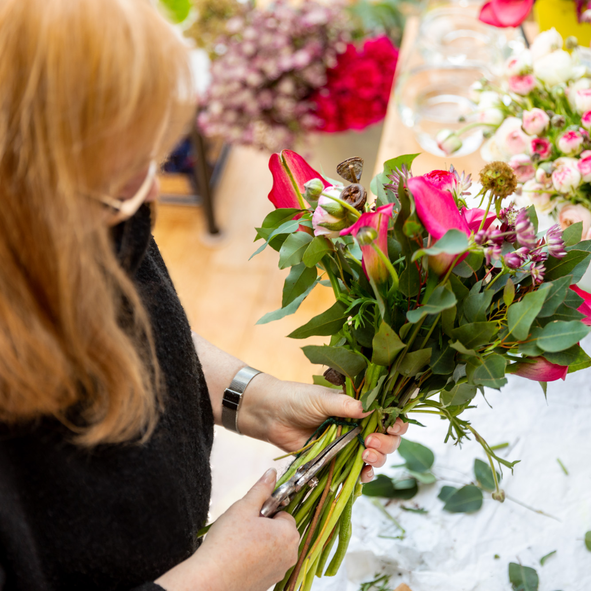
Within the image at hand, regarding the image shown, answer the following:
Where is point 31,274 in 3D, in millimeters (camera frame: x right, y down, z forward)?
(-193, -15, 396)

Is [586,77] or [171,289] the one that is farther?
[586,77]

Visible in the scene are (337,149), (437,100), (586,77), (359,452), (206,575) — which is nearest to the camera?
(206,575)

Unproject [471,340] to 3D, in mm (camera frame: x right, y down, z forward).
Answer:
(170, 44, 523)

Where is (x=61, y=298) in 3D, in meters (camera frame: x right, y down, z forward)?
(-0.17, 0.00, 0.40)

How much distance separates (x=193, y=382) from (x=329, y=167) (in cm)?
130

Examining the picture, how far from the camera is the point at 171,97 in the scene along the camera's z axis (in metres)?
0.43

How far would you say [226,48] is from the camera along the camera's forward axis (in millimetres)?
1658

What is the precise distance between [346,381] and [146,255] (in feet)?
0.93

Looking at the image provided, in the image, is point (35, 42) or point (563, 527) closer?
point (35, 42)

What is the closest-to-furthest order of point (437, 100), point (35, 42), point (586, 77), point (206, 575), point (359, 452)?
point (35, 42) → point (206, 575) → point (359, 452) → point (586, 77) → point (437, 100)

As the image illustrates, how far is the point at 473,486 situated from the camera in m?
0.77

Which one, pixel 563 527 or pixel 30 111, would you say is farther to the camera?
pixel 563 527

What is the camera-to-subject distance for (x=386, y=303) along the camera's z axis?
1.82ft

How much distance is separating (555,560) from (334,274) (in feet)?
1.59

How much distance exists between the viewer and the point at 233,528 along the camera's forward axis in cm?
57

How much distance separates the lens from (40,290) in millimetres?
404

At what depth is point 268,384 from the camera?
0.76m

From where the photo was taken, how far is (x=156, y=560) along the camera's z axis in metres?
0.56

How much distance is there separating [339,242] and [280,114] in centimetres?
121

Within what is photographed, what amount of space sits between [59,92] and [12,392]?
0.74ft

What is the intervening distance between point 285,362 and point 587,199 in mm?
1158

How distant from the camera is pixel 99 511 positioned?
20.5 inches
